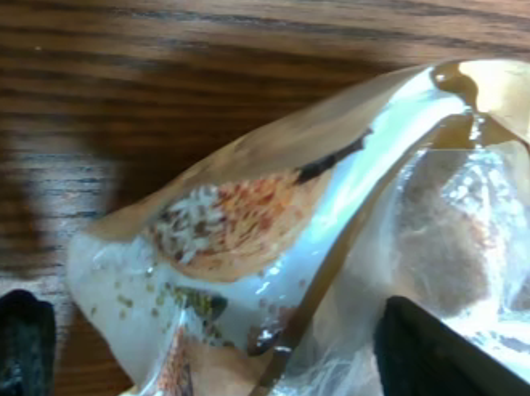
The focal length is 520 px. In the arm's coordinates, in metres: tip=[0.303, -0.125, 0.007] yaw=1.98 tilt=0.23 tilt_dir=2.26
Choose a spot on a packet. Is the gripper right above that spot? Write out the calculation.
Packet: at (492, 198)
Going straight down, the gripper lands at: (205, 320)
Gap right in the picture ~ 0.060 m
Gap up in the picture ~ 0.016 m
Picture right, in the arm's axes = (cos(yaw), sin(yaw)) = (cos(1.98), sin(1.98)) = (-0.398, 0.917)
Picture up, in the arm's axes = (-sin(yaw), cos(yaw)) = (-0.917, -0.398)
Move = gap right * picture right + gap up * picture up = 0.060 * (-0.398, 0.917) + 0.016 * (-0.917, -0.398) = (-0.039, 0.049) m
Target = tip + move = (0.303, -0.125) + (-0.039, 0.049) = (0.264, -0.076) m
Length of the move = sqrt((-0.039)**2 + 0.049**2) = 0.063 m
Lined up (within 0.02 m)? 0.063 >= 0.02, so no
